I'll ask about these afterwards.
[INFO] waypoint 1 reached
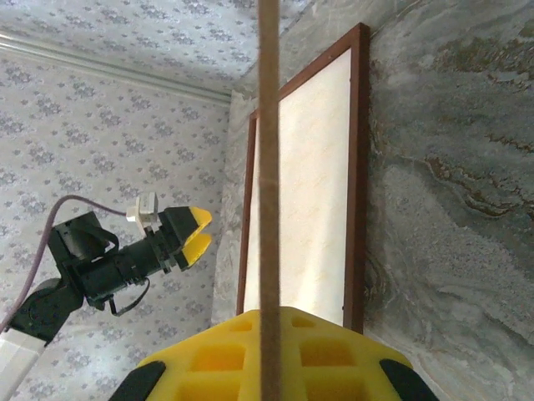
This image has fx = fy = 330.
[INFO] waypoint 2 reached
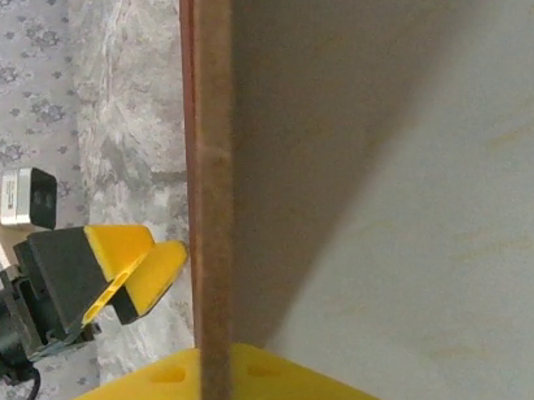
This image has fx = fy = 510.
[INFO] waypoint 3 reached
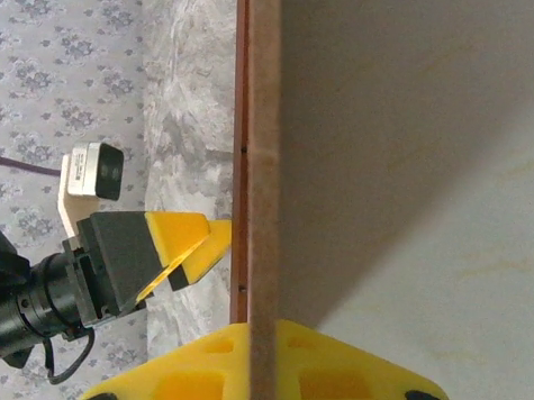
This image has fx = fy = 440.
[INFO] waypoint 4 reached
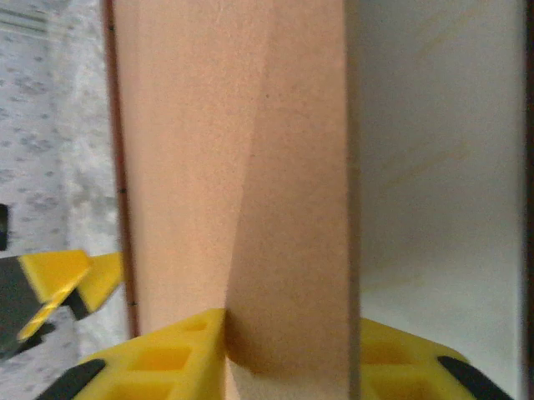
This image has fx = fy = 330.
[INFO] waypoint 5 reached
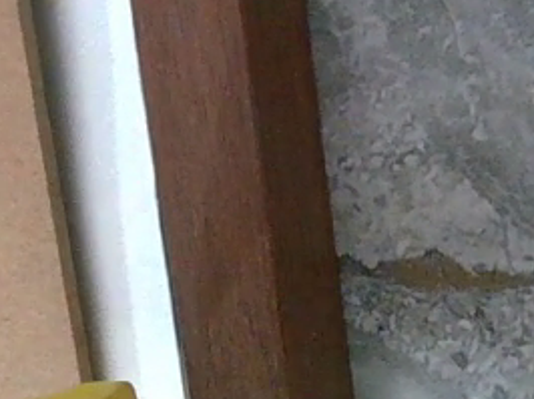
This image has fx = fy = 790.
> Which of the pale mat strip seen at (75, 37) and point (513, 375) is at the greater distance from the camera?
the pale mat strip seen at (75, 37)
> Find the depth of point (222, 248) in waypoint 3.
373 mm
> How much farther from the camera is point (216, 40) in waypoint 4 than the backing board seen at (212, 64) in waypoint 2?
40 mm
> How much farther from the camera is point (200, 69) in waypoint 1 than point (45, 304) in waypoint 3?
501 mm
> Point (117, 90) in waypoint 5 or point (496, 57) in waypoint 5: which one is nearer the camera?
point (496, 57) in waypoint 5
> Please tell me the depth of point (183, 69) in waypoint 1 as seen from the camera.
808 mm
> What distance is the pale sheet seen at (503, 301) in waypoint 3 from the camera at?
173 mm
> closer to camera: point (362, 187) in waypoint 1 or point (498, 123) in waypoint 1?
point (498, 123) in waypoint 1
